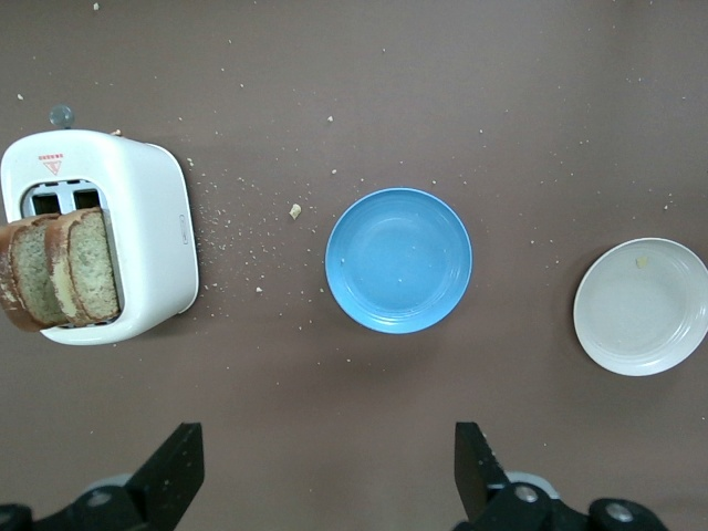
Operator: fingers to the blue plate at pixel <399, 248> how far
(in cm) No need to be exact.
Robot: My estimate: 44 cm.
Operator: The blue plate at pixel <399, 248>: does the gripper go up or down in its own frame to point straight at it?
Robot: You'd move up.
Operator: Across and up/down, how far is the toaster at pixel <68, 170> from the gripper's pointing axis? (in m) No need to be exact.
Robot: Move the gripper 0.28 m left and 0.14 m up.
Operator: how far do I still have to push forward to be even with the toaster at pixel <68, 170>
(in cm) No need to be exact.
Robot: Still 27 cm.
